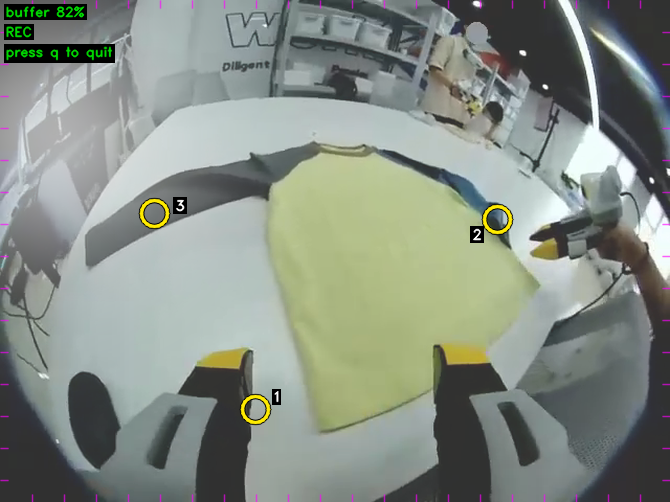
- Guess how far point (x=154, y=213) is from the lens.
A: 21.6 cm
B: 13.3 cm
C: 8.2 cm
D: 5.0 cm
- A
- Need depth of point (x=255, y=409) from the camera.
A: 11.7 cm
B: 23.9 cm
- A
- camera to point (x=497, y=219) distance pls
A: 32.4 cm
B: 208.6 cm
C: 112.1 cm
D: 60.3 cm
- A
